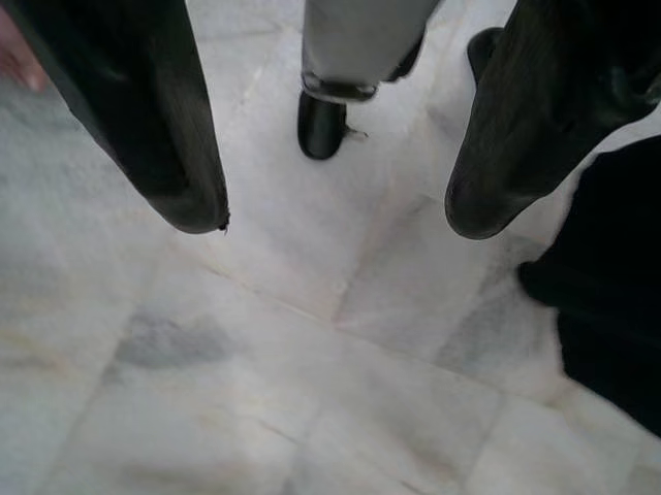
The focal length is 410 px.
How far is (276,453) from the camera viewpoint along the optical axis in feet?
2.120

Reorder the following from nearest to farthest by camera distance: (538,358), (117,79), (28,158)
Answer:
(117,79)
(28,158)
(538,358)

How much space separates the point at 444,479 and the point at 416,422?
0.111 meters

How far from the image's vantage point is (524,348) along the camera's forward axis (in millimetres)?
688

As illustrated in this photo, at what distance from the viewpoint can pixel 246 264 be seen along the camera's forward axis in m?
0.632

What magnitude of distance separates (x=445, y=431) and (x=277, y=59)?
0.640m

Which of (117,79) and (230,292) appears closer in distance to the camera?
(117,79)

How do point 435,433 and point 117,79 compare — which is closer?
point 117,79

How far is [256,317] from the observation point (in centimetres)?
64.2

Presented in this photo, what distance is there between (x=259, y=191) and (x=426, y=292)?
305mm

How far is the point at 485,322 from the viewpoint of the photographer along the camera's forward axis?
67.8 centimetres

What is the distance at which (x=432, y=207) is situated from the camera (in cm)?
65.4

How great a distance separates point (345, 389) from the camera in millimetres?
654

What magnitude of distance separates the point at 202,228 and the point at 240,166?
54.5 centimetres

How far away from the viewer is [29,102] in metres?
0.592

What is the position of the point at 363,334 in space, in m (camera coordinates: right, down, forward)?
(0.054, 0.126, 0.657)

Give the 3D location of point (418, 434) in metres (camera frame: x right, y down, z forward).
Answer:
(0.145, 0.290, 0.668)

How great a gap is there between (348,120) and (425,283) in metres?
0.281

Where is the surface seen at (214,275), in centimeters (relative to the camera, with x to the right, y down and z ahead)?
(-17.4, 3.1, 63.0)

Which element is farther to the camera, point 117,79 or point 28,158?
point 28,158

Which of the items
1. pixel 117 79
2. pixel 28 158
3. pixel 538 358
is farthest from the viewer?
pixel 538 358

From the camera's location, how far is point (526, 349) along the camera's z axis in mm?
688

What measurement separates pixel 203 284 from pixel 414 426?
0.403m
